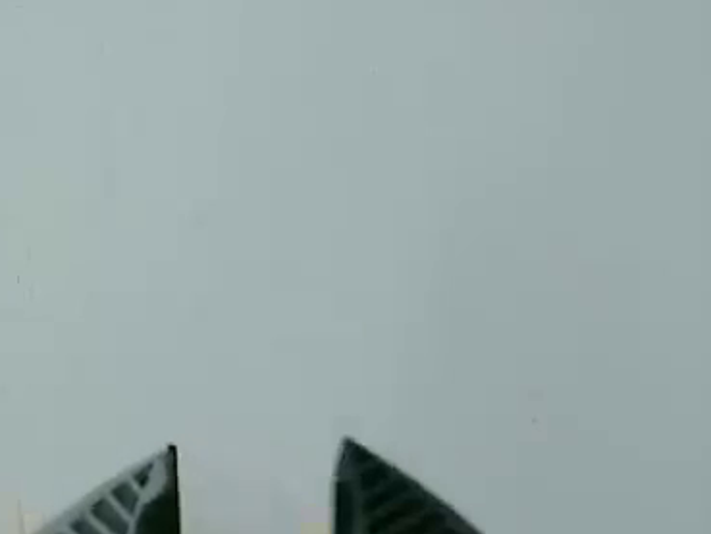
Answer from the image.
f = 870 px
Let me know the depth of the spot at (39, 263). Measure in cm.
about 34.3 centimetres
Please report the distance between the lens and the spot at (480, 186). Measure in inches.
about 15.6 inches
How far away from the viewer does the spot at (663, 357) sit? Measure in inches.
about 17.9 inches
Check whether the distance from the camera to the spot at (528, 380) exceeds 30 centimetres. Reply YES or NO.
YES
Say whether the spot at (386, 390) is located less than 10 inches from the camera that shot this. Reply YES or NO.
NO
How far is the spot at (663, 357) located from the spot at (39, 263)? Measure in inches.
about 12.1 inches
